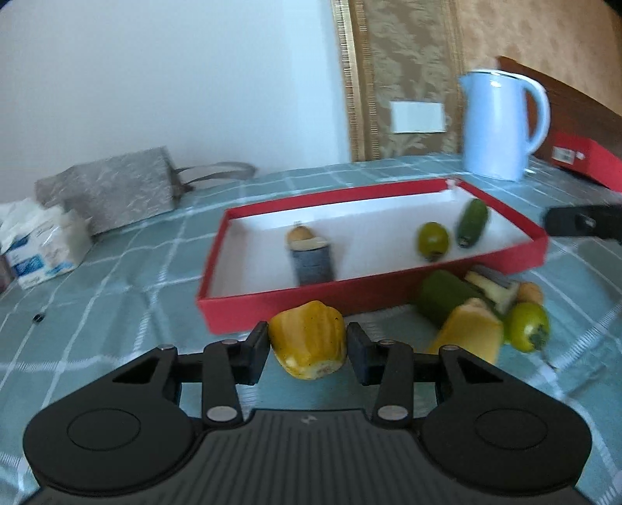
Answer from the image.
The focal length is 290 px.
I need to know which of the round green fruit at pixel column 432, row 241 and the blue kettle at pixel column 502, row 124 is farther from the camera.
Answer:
the blue kettle
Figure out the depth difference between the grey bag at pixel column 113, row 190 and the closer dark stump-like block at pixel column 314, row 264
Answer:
18.5 centimetres
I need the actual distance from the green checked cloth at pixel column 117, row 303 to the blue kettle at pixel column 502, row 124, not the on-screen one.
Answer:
69.3 centimetres
